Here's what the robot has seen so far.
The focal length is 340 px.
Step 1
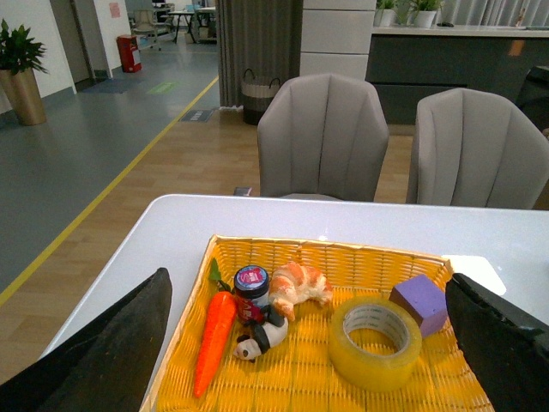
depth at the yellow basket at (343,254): 21.4 inches
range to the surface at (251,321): 17.6 inches
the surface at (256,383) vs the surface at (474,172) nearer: the surface at (256,383)
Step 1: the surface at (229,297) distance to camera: 18.6 inches
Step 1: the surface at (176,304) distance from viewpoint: 20.9 inches
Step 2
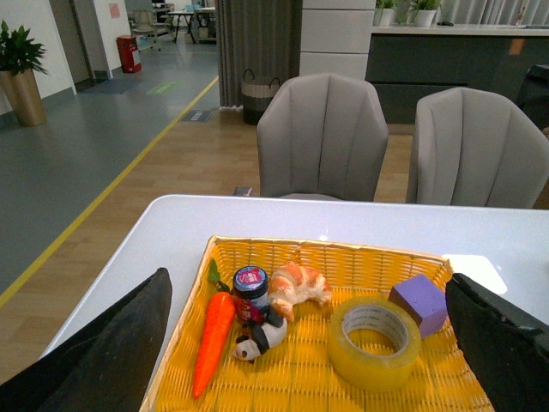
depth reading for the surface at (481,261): 24.5 inches
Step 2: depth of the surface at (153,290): 3.5 inches
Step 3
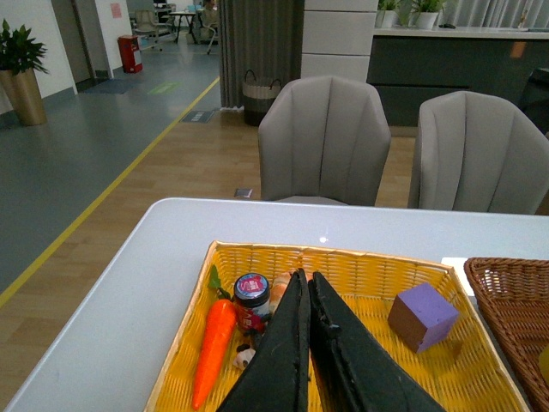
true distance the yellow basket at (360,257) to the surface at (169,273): 13.0 inches
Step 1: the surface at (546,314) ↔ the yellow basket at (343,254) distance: 12.4 inches
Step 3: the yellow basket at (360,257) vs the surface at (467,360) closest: the surface at (467,360)
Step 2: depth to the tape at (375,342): 18.3 inches
